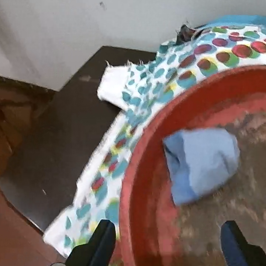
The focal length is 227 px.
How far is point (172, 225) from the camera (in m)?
0.200
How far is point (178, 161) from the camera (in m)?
0.204
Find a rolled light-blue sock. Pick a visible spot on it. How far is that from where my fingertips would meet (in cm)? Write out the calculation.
Where the fingertips would meet: at (166, 221), depth ~ 13.1 cm
Rolled light-blue sock: at (201, 163), depth ~ 18.1 cm
Forward = object depth - fingertip depth = 18.1 - 13.1 = 5.0 cm
Right of the fingertips ~ 2.8 cm
Down from the fingertips ~ -3.4 cm
Distance = sqrt(forward**2 + right**2 + down**2) = sqrt(5.0**2 + 2.8**2 + (-3.4)**2) = 6.7 cm
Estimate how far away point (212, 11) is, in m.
0.376
